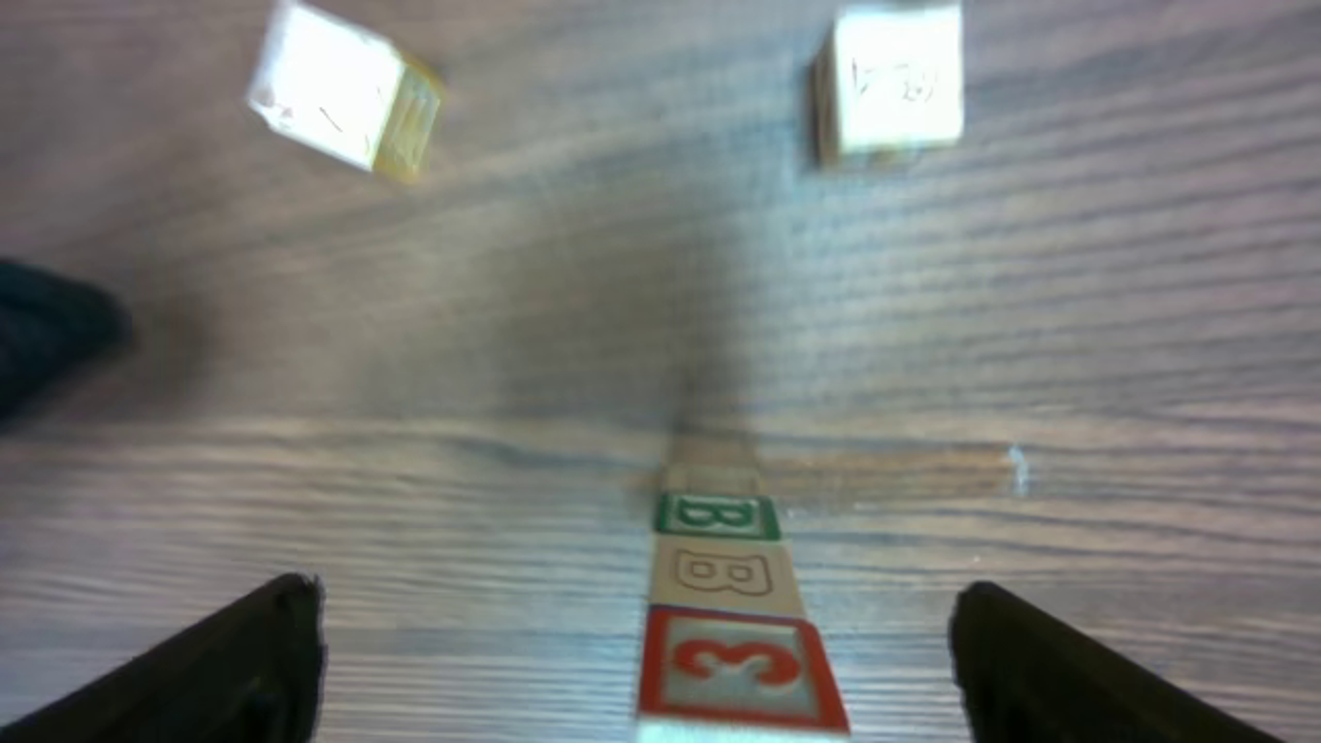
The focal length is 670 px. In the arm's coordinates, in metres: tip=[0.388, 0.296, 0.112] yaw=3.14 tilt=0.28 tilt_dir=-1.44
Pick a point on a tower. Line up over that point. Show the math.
Tower: at (719, 620)
Where the gripper would land: (669, 425)
Error right in the image ≈ 0.010 m
Error up in the image ≈ -0.010 m
Image right, in the arm's axes = (cos(yaw), sin(yaw)) = (cos(3.14), sin(3.14)) = (-1.000, 0.002)
Image up, in the arm's axes = (-sin(yaw), cos(yaw)) = (-0.002, -1.000)
Move = error right × image right + error up × image up = 0.010 × (-1.000, 0.002) + (-0.010) × (-0.002, -1.000) = (-0.010, 0.010) m
New position = tip + move = (0.388, 0.296) + (-0.010, 0.010) = (0.378, 0.306) m
Distance to move = √((-0.010)² + 0.010²) = 0.014 m
Lined up before the move (within 0.02 m)? 0.014 < 0.02, so yes
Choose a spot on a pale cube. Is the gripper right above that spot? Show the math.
Pale cube: at (892, 79)
Where the gripper would land: (669, 425)
Error right in the image ≈ 0.053 m
Error up in the image ≈ 0.093 m
Image right, in the arm's axes = (cos(yaw), sin(yaw)) = (cos(3.14), sin(3.14)) = (-1.000, 0.002)
Image up, in the arm's axes = (-sin(yaw), cos(yaw)) = (-0.002, -1.000)
Move = error right × image right + error up × image up = 0.053 × (-1.000, 0.002) + 0.093 × (-0.002, -1.000) = (-0.053, -0.093) m
New position = tip + move = (0.388, 0.296) + (-0.053, -0.093) = (0.335, 0.203) m
Distance to move = √((-0.053)² + (-0.093)²) = 0.107 m
Lined up (within 0.02 m)? 0.107 ≥ 0.02, so no
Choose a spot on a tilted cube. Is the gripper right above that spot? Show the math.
Tilted cube: at (341, 87)
Where the gripper would land: (669, 425)
Error right in the image ≈ -0.083 m
Error up in the image ≈ 0.093 m
Image right, in the arm's axes = (cos(yaw), sin(yaw)) = (cos(3.14), sin(3.14)) = (-1.000, 0.002)
Image up, in the arm's axes = (-sin(yaw), cos(yaw)) = (-0.002, -1.000)
Move = error right × image right + error up × image up = -0.083 × (-1.000, 0.002) + 0.093 × (-0.002, -1.000) = (0.083, -0.093) m
New position = tip + move = (0.388, 0.296) + (0.083, -0.093) = (0.471, 0.203) m
Distance to move = √(0.083² + (-0.093)²) = 0.125 m
Lined up (within 0.02 m)? 0.125 ≥ 0.02, so no
